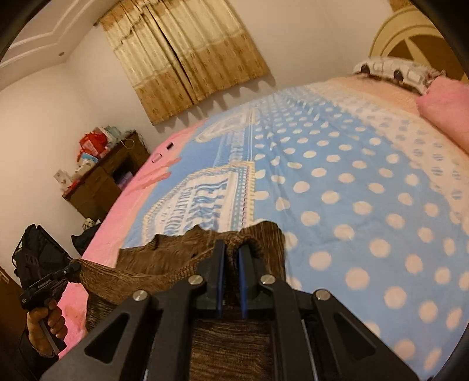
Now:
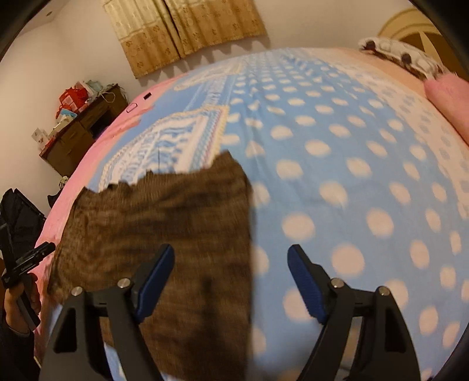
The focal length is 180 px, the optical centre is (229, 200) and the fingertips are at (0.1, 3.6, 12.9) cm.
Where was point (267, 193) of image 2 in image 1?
[295, 238]
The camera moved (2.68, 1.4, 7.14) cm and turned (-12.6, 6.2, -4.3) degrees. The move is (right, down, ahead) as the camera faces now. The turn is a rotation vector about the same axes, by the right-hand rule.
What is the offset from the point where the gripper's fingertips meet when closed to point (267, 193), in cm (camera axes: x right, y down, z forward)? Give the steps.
Match in image 1: (295, 238)
Lens distortion: small
Without the rotation = (295, 238) rotated by (12.6, -6.2, 4.3) degrees = (271, 201)
Shift in y = 201 − 193 = 8 px, too small to triangulate
Depth ≈ 19.5 cm
Right of the camera = (x − centre x) × depth / focal length = (267 − 229) × 19.5 / 180 = 4.1 cm
Down from the camera = (y − centre y) × depth / focal length = (193 − 200) × 19.5 / 180 = -0.8 cm
Offset = (right, down, depth) − fingertips = (4.1, -0.8, 19.5) − (0.1, 3.6, 12.9) = (4.0, -4.4, 6.6) cm
Would closing now pinch that exact spot? no
